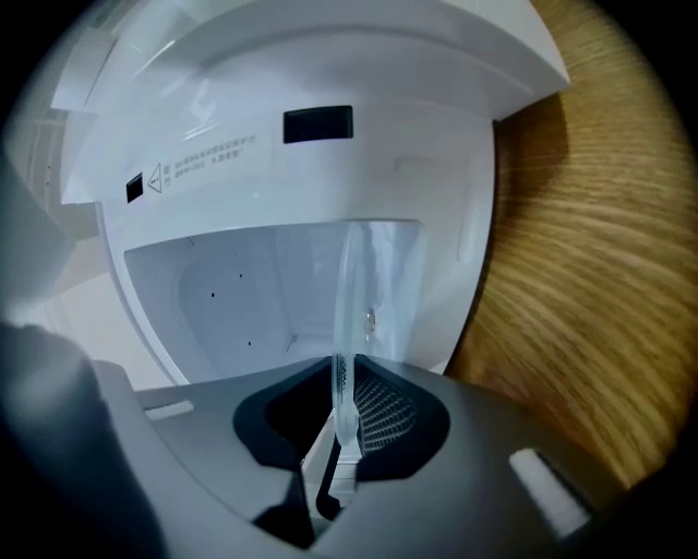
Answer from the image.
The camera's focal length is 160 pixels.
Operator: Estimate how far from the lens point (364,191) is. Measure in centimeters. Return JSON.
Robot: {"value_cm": 4.8}
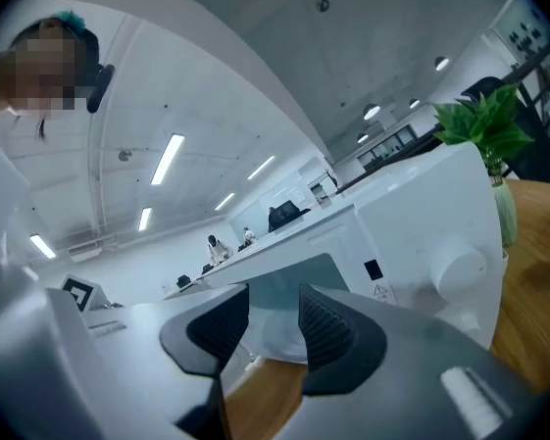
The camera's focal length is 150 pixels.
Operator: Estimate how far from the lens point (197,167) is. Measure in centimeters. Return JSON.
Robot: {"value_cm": 328.3}
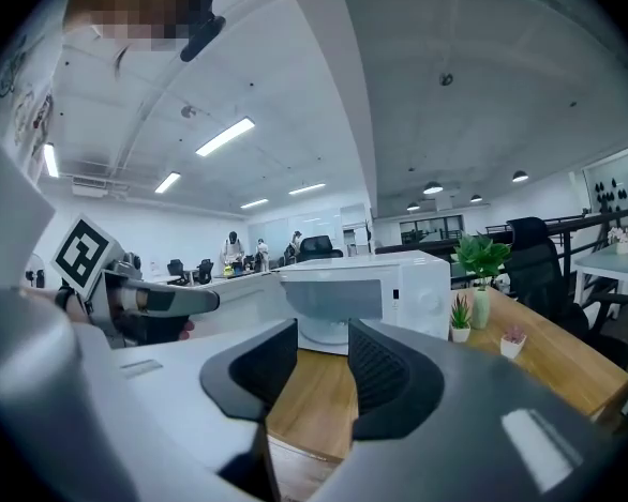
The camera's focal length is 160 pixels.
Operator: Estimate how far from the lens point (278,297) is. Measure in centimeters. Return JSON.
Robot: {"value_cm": 45.7}
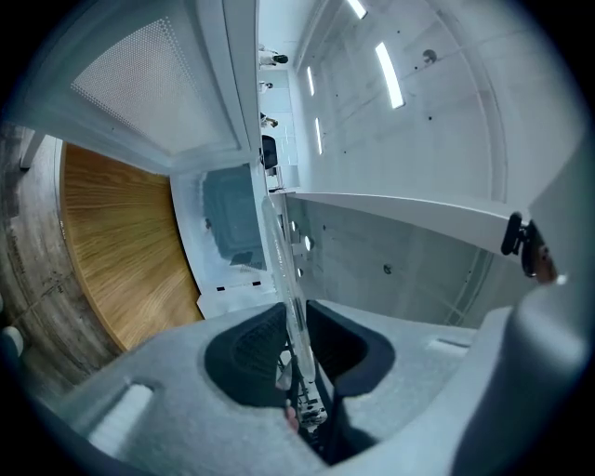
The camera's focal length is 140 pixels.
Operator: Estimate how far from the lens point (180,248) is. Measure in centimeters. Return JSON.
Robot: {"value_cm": 30.3}
